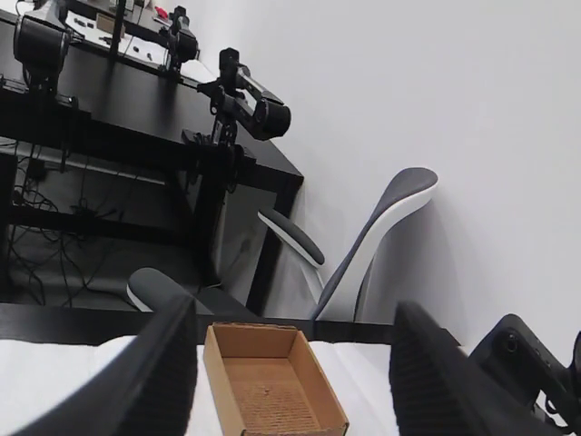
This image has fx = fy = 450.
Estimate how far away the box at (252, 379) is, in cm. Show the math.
Physical size ≈ 12.3 cm
Edge pixels: (209, 379), (328, 379)
Apparent size = 328 - 209 = 119 px
Distance = focal length · physical size / apparent size = 450 · 12.3 / 119 = 46.5 cm
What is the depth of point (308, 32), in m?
1.227
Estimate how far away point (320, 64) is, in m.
1.155
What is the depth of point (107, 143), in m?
0.919
